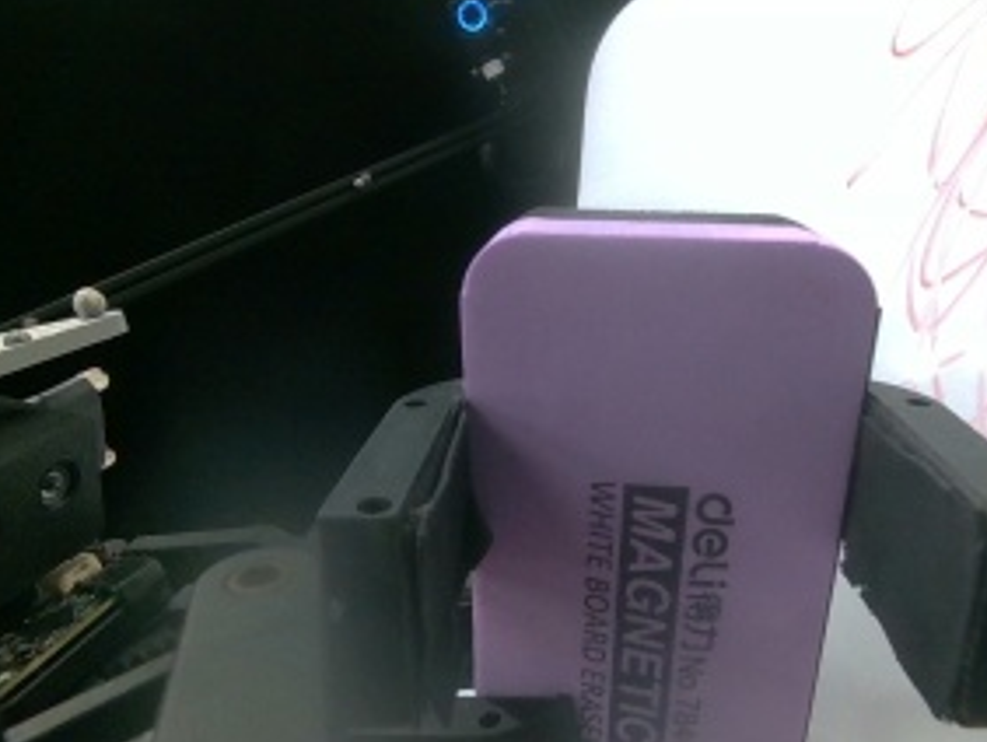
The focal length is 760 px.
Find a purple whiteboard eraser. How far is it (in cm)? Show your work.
Location: (670, 330)
Edge pixels: (484, 512), (841, 512)
Size in pixels = 841 − 484 = 357 px
Physical size ≈ 4.0 cm
Distance from the camera = focal length × physical size / size in pixels = 760 × 4.0 / 357 = 8.5 cm
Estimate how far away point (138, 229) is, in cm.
111.9
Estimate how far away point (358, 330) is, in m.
1.326
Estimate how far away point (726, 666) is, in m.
0.089
